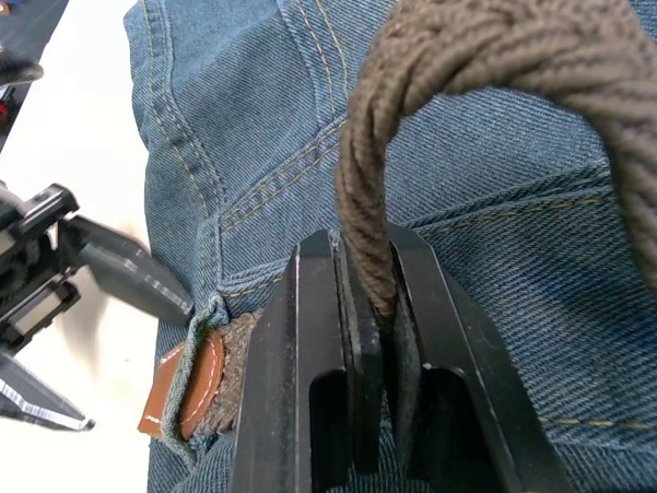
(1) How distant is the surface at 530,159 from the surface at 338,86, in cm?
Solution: Roughly 6.6cm
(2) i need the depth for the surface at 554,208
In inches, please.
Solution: Roughly 3.4in
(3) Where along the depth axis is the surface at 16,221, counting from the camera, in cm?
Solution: Roughly 16.2cm
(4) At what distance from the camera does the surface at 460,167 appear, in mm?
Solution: Roughly 102mm
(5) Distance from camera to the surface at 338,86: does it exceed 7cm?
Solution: Yes
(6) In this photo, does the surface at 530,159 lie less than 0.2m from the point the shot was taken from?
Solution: Yes
